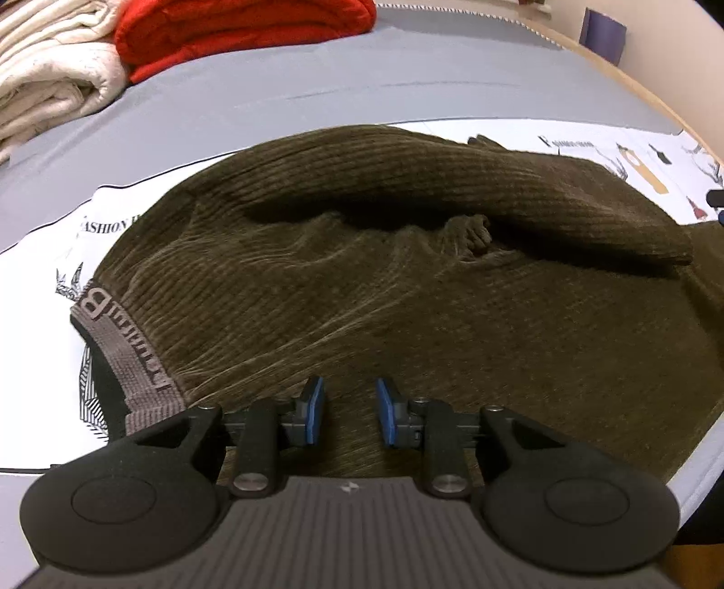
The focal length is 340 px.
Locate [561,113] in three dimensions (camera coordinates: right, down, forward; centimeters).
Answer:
(38.1, -34.9, 45.5)

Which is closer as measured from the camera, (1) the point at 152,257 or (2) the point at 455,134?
(1) the point at 152,257

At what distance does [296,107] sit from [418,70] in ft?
0.854

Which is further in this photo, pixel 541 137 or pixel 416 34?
pixel 416 34

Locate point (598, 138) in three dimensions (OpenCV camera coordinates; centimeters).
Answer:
(43.0, -29.1, 42.0)

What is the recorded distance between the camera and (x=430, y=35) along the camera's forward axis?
66.2cm

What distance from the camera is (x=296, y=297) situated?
0.223 meters

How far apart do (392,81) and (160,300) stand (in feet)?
1.583

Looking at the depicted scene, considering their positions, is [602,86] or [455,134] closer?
[455,134]

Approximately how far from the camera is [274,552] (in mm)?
43

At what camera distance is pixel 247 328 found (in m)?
0.214

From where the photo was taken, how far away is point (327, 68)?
1.630ft

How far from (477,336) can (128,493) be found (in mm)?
193

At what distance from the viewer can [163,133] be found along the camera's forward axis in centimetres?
40.0

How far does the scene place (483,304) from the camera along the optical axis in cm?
20.5

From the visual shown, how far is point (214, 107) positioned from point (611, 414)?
608mm

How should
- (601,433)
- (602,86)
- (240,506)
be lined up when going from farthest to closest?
(602,86) → (601,433) → (240,506)

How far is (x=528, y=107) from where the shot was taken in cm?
45.0

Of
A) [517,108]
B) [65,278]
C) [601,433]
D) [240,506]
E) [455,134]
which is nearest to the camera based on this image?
[240,506]

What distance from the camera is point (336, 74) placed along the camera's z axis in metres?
0.479

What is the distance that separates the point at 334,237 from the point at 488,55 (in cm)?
73.6

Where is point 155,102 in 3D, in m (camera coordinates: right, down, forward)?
(-0.367, -0.379, 0.469)

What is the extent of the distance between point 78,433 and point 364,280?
25.3 cm
